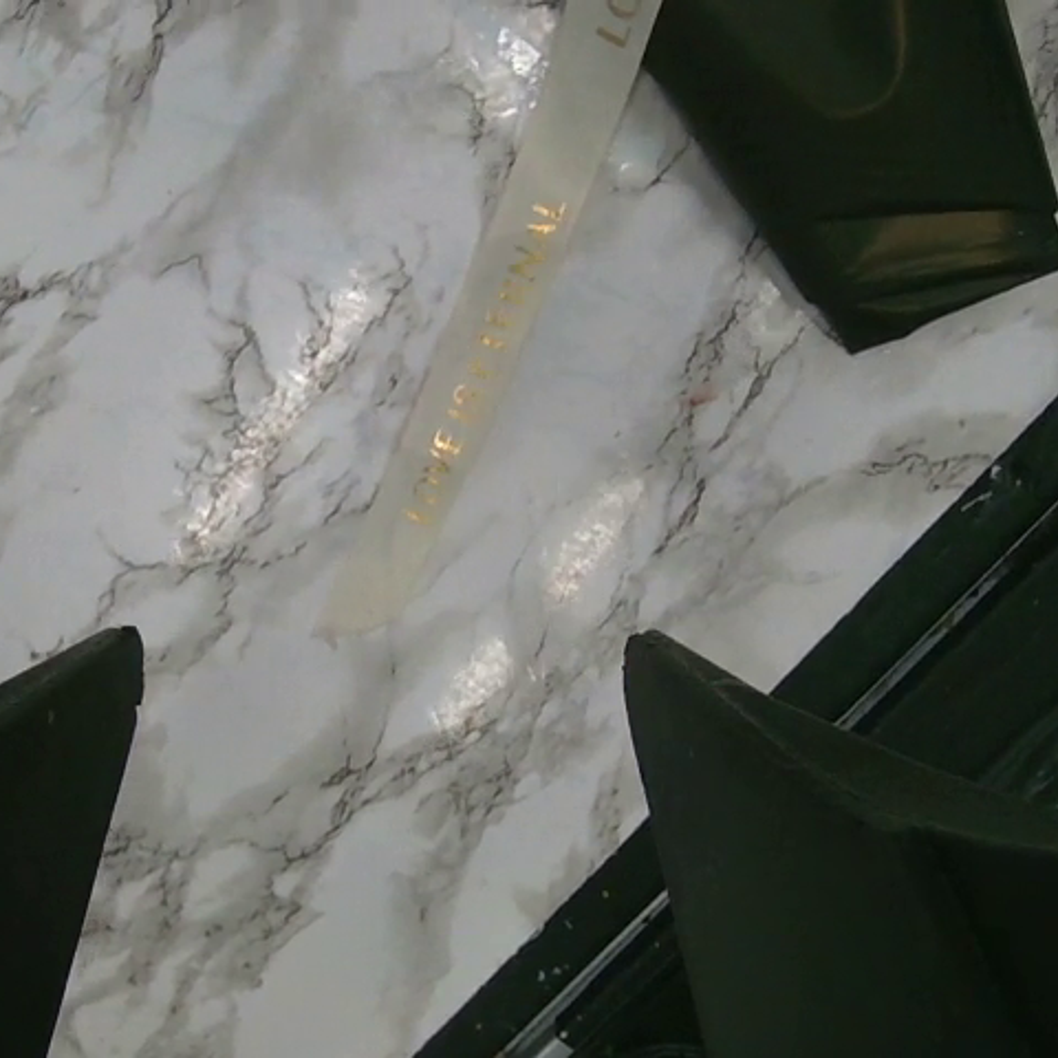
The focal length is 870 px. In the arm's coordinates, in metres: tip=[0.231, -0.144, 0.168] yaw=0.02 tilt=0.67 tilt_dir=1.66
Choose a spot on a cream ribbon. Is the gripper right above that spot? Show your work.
Cream ribbon: pixel (598, 42)
Going straight down, the gripper lands at: (423, 504)
Gap right in the image: about 0.053 m
Gap up in the image: about 0.138 m
Image right, in the arm's axes = (cos(yaw), sin(yaw)) = (cos(0.02), sin(0.02)) = (1.000, 0.020)
Image up, in the arm's axes = (-sin(yaw), cos(yaw)) = (-0.020, 1.000)
Move = gap right * image right + gap up * image up = 0.053 * (1.000, 0.020) + 0.138 * (-0.020, 1.000) = (0.050, 0.139) m
Goal = tip + move = (0.231, -0.144) + (0.050, 0.139) = (0.281, -0.005) m
Length of the move = sqrt(0.050^2 + 0.139^2) = 0.148 m
Lined up (within 0.02 m)? 0.148 >= 0.02, so no
